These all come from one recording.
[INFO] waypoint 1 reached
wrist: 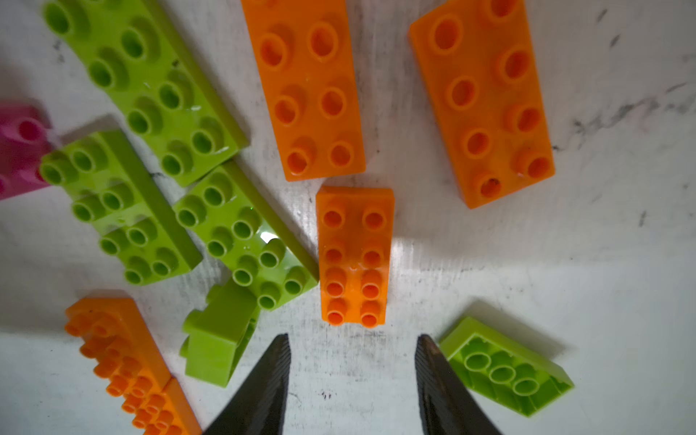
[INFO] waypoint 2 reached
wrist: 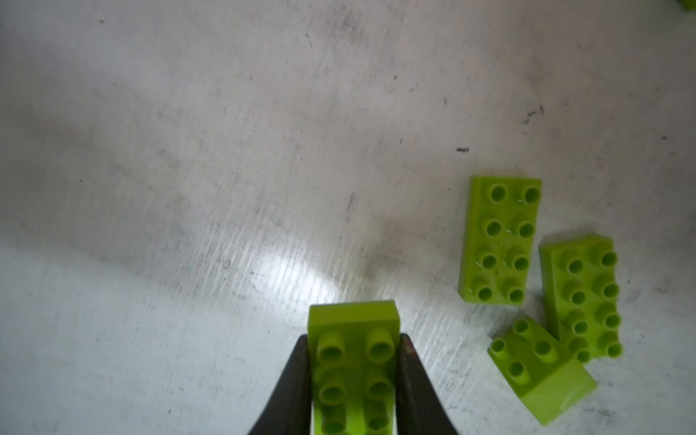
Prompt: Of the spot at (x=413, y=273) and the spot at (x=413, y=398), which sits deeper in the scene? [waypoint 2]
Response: spot at (x=413, y=273)

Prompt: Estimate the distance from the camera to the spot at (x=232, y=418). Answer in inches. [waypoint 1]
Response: 2.5

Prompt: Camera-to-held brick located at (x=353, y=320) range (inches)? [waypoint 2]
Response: 3.3

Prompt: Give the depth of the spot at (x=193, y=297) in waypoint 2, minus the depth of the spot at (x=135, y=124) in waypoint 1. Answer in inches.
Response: 2.1

